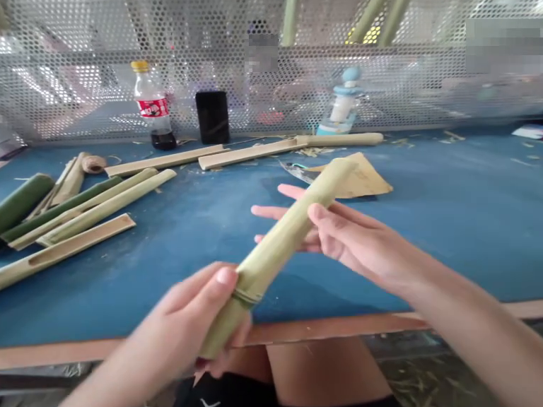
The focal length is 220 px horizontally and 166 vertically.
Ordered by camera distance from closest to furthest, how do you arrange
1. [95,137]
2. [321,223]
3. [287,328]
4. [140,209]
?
[321,223] < [287,328] < [140,209] < [95,137]

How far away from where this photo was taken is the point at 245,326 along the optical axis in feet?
0.616

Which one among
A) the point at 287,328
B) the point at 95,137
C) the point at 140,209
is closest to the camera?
the point at 287,328

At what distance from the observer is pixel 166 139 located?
50.0 centimetres

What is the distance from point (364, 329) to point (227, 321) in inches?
6.06

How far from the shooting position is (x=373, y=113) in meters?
0.780

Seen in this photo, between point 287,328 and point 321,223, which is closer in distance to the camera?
point 321,223

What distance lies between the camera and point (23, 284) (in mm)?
228

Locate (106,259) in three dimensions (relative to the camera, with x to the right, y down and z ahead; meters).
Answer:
(-0.213, 0.097, 0.264)

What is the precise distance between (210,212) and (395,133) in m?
0.612

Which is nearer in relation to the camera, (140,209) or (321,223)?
(321,223)

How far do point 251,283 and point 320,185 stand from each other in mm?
124

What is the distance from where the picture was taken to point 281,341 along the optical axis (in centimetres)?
23.6

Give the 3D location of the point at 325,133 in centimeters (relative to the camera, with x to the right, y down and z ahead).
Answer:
(13.8, -24.6, 60.6)

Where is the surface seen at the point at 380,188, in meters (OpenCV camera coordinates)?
(0.177, -0.036, 0.415)

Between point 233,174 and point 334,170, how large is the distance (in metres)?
0.278

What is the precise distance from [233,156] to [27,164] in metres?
0.493

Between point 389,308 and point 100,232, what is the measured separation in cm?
36.9

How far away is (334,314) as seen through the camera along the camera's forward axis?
25.8 centimetres

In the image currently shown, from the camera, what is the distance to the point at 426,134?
682 mm

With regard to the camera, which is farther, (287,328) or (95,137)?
(95,137)

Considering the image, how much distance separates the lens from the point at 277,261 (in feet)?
0.632

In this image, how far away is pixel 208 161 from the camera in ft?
1.536
